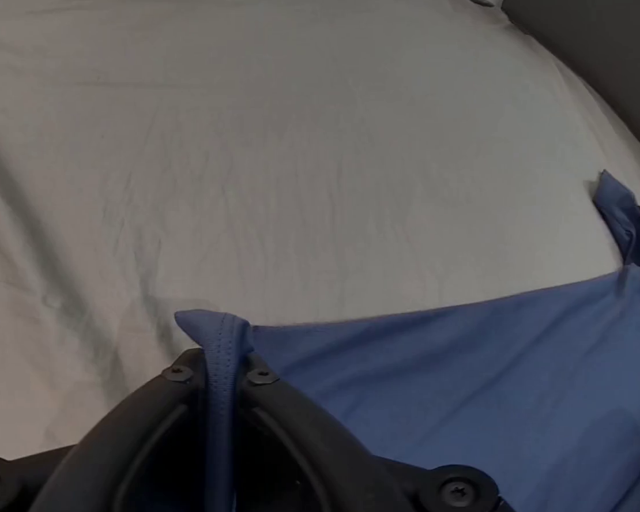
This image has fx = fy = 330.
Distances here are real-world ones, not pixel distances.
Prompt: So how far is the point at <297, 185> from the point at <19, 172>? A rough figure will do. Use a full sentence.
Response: The segment joining the point at <297, 185> and the point at <19, 172> has a length of 8in.

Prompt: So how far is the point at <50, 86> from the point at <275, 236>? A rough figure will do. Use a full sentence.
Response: The segment joining the point at <50, 86> and the point at <275, 236> has a length of 10in.

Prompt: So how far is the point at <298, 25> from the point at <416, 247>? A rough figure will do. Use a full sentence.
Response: The segment joining the point at <298, 25> and the point at <416, 247> has a length of 14in.

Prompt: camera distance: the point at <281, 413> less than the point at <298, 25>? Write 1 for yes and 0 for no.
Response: 1

